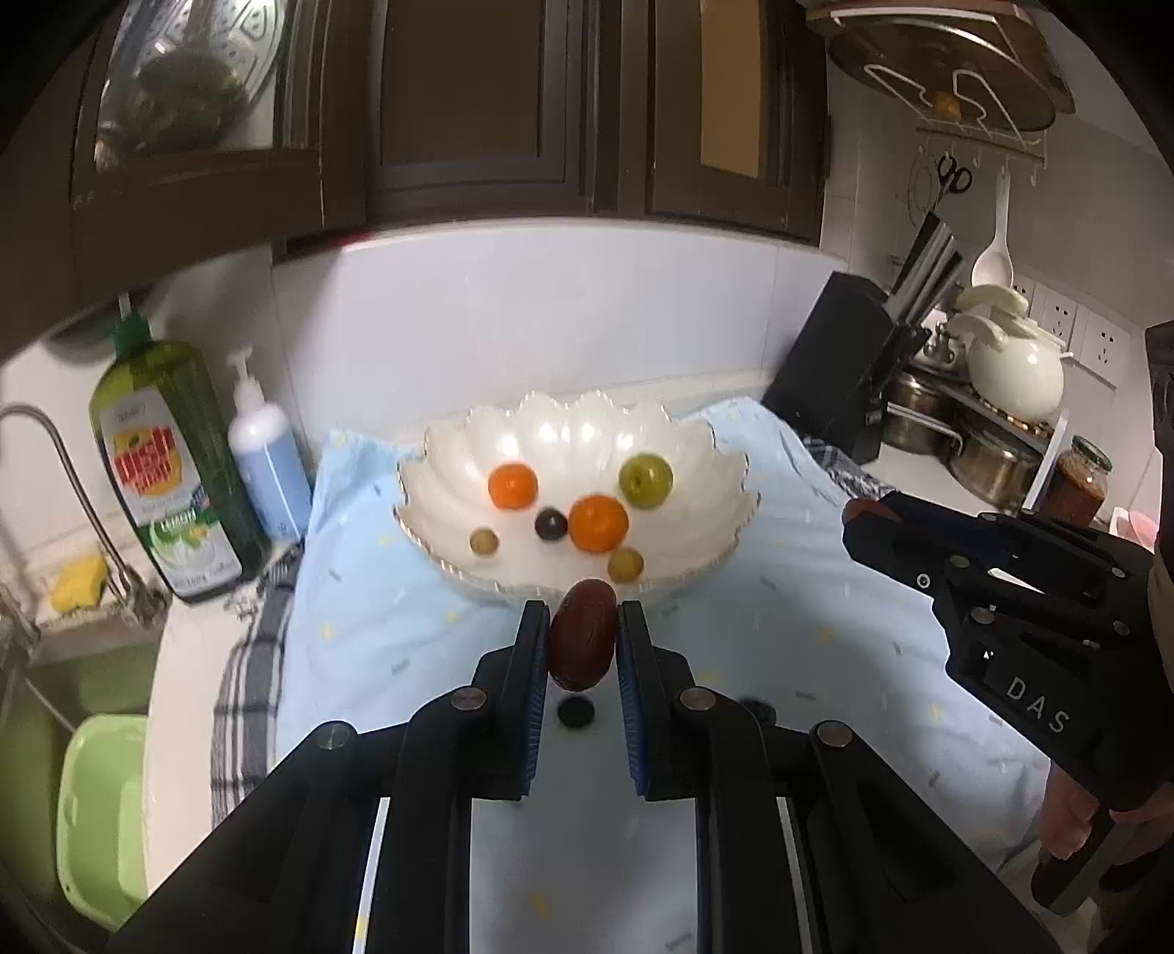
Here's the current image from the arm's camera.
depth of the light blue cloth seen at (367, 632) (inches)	11.2
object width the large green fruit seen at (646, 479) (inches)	1.9
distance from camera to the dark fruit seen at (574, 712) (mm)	242
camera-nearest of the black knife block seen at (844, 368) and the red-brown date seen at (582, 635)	red-brown date
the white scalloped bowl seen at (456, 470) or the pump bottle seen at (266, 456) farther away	white scalloped bowl
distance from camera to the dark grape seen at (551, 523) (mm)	358
